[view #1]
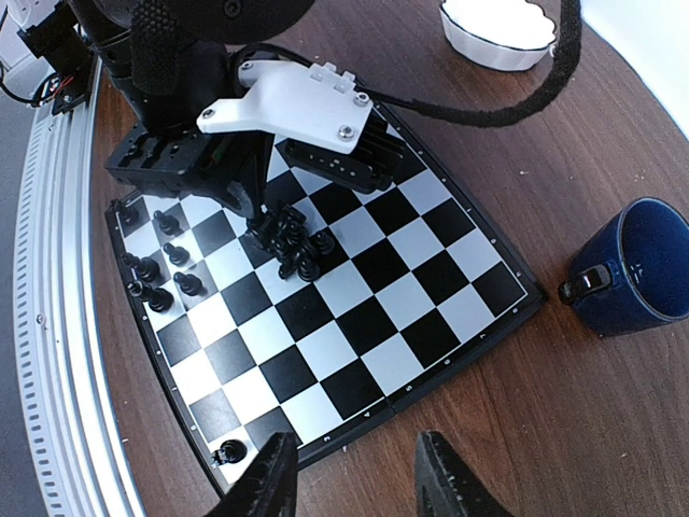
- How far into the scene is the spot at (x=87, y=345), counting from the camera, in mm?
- around 267mm
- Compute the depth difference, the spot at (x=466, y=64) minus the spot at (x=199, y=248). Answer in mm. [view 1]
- around 80mm
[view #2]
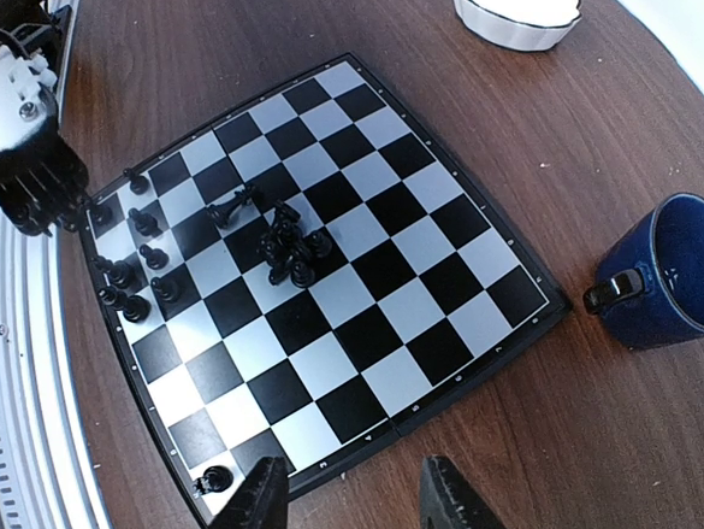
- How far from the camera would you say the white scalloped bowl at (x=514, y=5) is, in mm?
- around 364mm
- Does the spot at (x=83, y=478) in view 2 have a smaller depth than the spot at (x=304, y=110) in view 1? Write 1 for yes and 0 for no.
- 0
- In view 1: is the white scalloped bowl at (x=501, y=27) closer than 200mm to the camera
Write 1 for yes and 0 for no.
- 0
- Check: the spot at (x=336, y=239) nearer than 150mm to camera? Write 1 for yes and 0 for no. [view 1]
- 0
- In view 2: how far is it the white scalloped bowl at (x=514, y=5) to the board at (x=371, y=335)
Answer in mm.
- around 386mm
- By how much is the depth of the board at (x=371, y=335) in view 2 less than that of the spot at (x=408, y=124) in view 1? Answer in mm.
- 78mm
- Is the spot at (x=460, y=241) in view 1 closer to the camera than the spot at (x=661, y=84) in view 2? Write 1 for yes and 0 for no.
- 1
